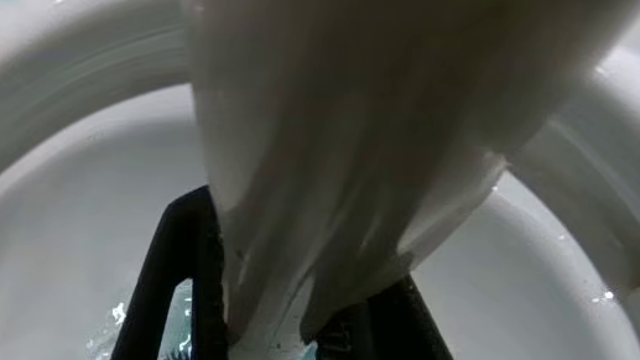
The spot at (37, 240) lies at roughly 0.287 meters from the camera.
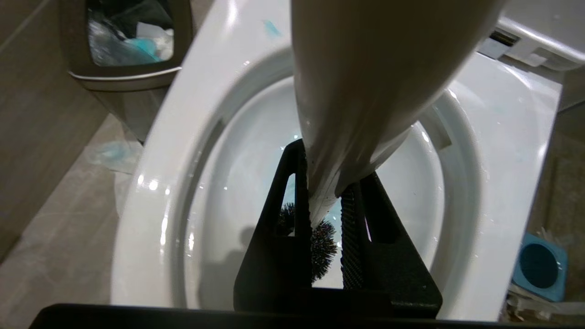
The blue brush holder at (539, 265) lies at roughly 0.541 meters from the camera.
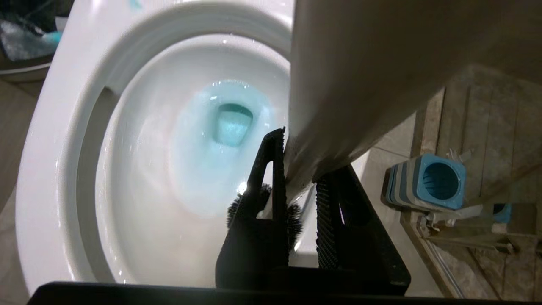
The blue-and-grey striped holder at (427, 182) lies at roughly 0.572 meters from the camera.
